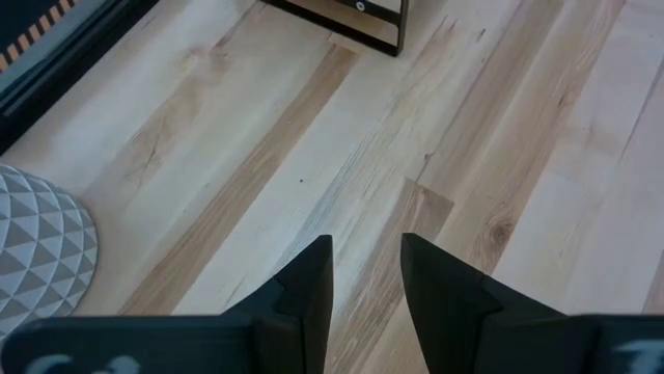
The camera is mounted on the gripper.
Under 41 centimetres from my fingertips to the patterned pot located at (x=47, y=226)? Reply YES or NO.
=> YES
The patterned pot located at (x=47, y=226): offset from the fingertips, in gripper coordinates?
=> 19.8 centimetres left, then 4.1 centimetres down, then 9.8 centimetres forward
